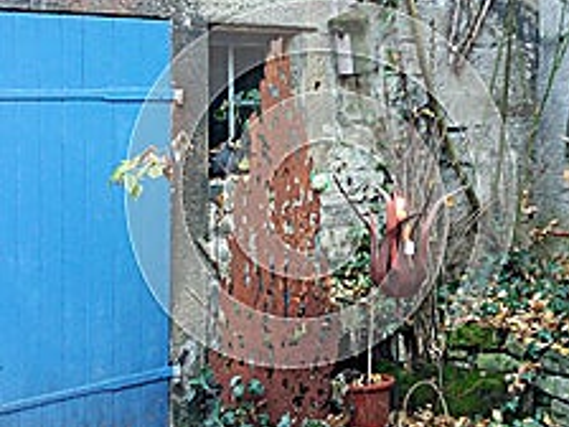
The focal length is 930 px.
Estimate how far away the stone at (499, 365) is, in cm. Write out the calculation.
Endpoints: (475, 361), (518, 365)
Physical span ~ 21.8 cm
Span in pixels = sqrt((518 - 475)**2 + (365 - 361)**2) = 43 px
Depth = focal length * physical span / span in pixels = 930 * 21.8 / 43 = 471.5 cm
